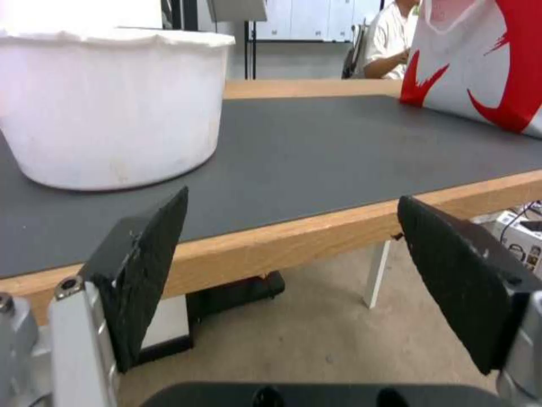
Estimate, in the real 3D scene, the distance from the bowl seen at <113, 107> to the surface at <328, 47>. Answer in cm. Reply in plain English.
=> The bowl seen at <113, 107> and the surface at <328, 47> are 363.2 centimeters apart.
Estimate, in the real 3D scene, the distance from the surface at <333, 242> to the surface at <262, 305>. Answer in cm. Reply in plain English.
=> The surface at <333, 242> and the surface at <262, 305> are 104.0 centimeters apart.
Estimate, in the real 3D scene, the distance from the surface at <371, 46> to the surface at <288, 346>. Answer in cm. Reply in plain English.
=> The surface at <371, 46> and the surface at <288, 346> are 173.9 centimeters apart.
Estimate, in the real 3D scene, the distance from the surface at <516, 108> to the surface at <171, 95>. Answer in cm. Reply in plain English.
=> The surface at <516, 108> and the surface at <171, 95> are 52.7 centimeters apart.
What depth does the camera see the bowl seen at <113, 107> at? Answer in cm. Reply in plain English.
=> The bowl seen at <113, 107> has a depth from the camera of 22.6 centimeters.
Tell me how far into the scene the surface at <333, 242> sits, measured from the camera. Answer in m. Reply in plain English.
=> Seen from the camera, the surface at <333, 242> lies at a depth of 0.264 meters.
